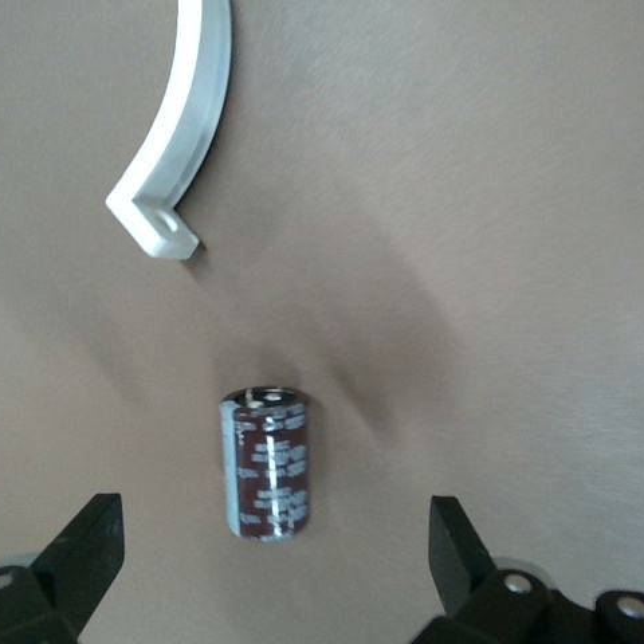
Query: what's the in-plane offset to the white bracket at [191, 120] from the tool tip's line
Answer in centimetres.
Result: Left 2.7 centimeters, up 12.7 centimeters
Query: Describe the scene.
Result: A dark reddish-brown cylinder with pale printing, which looks like a capacitor, lies on a plain greyish-beige surface. A curved white piece with a slotted, angled end comes in from the top, and two black gripper jaws show at the bottom corners. Soft shadows fall across the middle.
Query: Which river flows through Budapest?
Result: The Danube
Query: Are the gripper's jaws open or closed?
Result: The gripper's jaws are open, with a wide gap between them.
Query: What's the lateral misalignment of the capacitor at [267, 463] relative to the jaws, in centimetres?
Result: Left 0.3 centimeters
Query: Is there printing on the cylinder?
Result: Yes, the cylinder has pale printing on its side.
